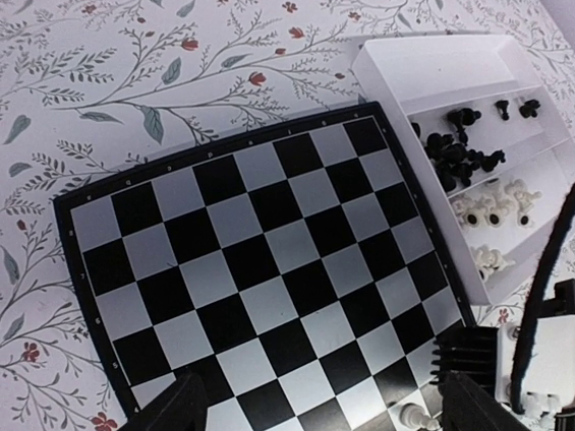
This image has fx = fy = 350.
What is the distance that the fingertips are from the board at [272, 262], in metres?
0.149
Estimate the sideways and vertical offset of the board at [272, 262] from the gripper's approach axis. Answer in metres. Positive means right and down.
-0.036, 0.041
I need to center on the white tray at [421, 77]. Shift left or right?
right
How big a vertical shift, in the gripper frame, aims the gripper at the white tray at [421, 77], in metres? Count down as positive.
-0.078
